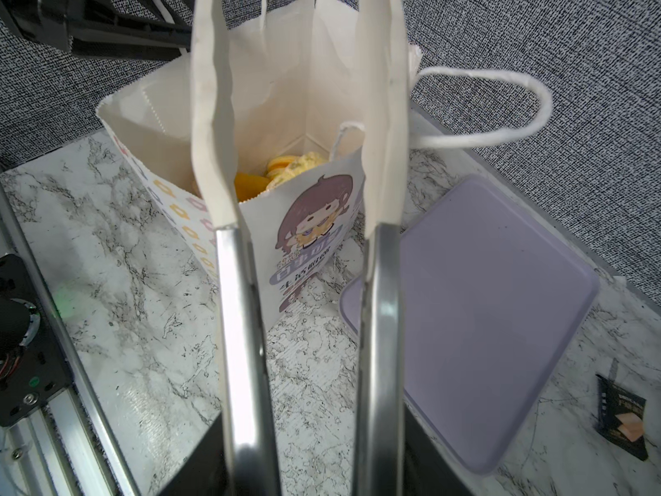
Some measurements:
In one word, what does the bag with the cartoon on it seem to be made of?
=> Paper
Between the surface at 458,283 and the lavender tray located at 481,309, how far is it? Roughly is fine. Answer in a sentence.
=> It comes to 5 centimeters.
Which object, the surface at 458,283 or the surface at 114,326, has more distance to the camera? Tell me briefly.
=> the surface at 458,283
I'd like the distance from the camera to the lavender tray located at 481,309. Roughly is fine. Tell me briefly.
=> Approximately 44 centimeters.
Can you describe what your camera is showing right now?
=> My two gripper fingers reach over a marble-patterned surface holding an open white bag with a cartoon girl on it, a flat lavender tray and a small black packet.
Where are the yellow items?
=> The yellow items are inside the open white bag.
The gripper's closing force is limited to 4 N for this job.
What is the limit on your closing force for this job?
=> 4 N
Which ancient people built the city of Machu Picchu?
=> The Inca built Machu Picchu.
